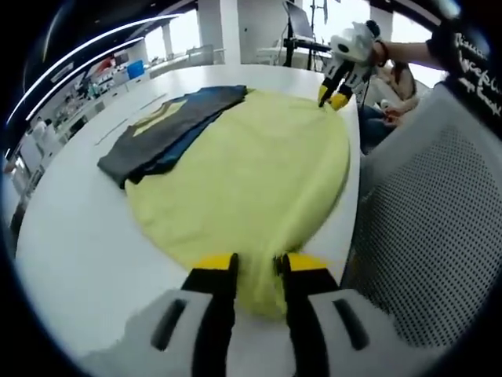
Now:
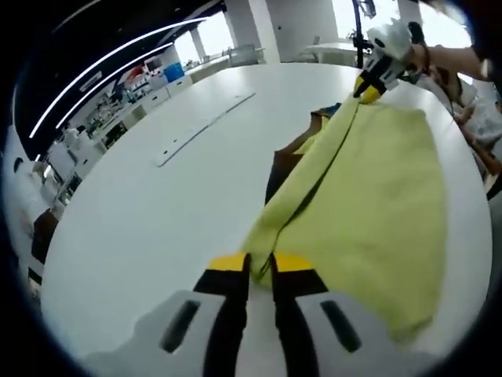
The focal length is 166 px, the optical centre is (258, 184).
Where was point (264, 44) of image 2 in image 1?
[226, 45]
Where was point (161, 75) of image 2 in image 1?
[124, 71]
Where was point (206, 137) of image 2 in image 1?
[122, 126]
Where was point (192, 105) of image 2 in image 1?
[128, 104]
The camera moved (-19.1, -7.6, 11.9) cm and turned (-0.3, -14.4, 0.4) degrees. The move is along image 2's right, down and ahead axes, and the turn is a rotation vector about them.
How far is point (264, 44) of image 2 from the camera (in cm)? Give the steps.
Match in image 1: (226, 45)
Lens distortion: too large to triangulate
Depth ≈ 306.8 cm
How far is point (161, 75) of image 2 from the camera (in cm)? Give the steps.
Match in image 1: (124, 71)
Lens distortion: too large to triangulate
Depth ≈ 183.3 cm
